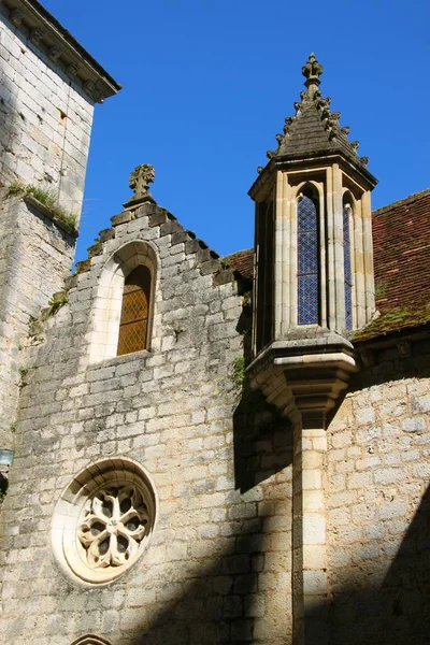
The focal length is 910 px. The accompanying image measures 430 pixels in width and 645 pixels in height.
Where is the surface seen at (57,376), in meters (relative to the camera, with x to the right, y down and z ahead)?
(-2.04, 0.70, 11.84)

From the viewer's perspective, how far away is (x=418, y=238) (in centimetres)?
1100

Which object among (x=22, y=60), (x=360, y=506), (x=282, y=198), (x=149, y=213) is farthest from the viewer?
(x=22, y=60)

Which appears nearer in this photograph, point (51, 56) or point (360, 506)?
point (360, 506)

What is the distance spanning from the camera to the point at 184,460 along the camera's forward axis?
32.9 ft

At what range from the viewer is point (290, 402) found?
9.24 meters

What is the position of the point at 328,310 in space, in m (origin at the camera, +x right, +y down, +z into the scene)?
(1.15, -0.13, 9.30)

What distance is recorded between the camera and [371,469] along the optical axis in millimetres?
8586

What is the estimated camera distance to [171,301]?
37.3 ft

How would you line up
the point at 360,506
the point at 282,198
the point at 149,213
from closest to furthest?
the point at 360,506 → the point at 282,198 → the point at 149,213

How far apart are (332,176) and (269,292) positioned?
146cm

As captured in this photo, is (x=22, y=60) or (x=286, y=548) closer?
(x=286, y=548)

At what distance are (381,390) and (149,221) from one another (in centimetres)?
464

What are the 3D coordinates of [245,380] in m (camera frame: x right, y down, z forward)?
(0.33, 0.63, 9.95)

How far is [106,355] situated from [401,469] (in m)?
4.66

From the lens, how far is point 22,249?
1276cm

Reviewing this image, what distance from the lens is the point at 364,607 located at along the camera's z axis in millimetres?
8055

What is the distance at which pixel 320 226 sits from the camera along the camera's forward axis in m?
9.88

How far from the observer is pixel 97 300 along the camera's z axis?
39.9 ft

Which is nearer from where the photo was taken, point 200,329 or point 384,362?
point 384,362

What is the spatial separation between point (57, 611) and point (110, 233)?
5.08 meters

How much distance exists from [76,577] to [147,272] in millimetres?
4118

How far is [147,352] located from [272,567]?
11.1ft
